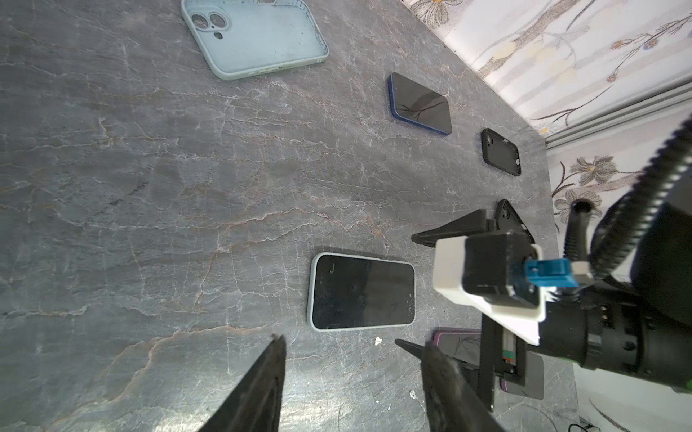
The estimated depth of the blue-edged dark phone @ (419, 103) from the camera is 15.9 inches.
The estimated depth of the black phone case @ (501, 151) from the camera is 21.5 inches.
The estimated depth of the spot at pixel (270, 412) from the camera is 3.2 inches.
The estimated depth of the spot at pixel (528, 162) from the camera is 25.0 inches.
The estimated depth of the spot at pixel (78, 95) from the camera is 7.2 inches.
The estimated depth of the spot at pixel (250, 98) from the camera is 10.1 inches.
